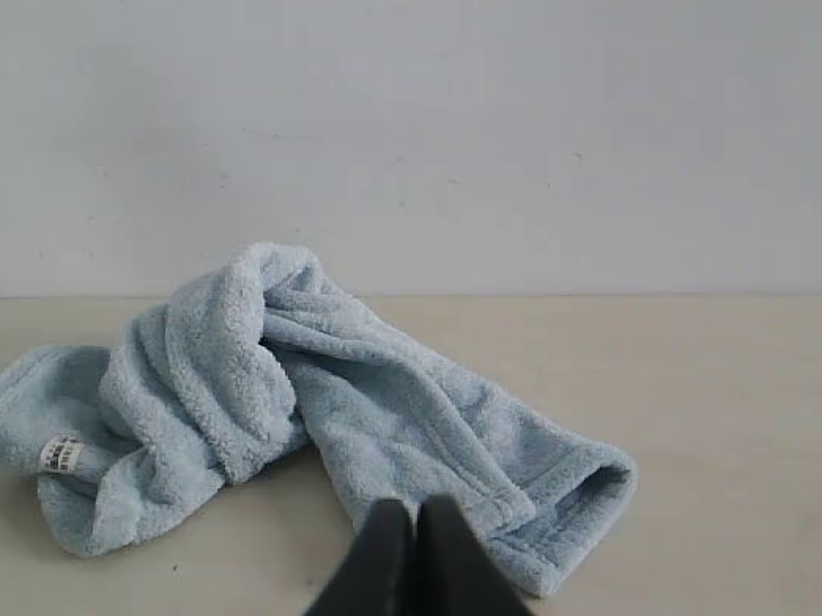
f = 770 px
Measured from the fingertips, the towel seen at (x=259, y=363) is 12.0 inches away.
Right now, the white label seen at (x=60, y=456) is 13.7 inches from the gripper tips.
